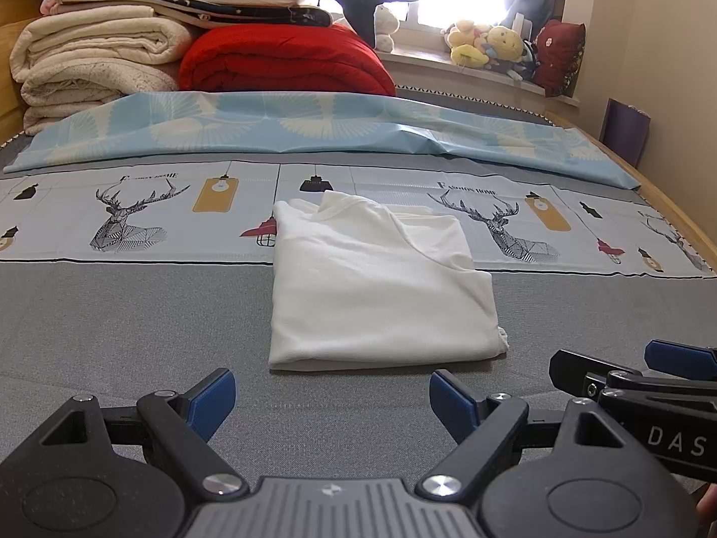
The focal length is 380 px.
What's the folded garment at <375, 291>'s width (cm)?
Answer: 23.2 centimeters
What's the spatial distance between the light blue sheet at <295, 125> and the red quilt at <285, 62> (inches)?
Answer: 7.4 inches
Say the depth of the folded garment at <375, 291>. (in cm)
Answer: 38.0 centimeters
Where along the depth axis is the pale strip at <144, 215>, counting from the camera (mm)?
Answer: 531 millimeters
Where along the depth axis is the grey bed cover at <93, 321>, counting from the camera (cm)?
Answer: 36.3 centimeters
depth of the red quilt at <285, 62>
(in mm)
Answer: 805 millimeters
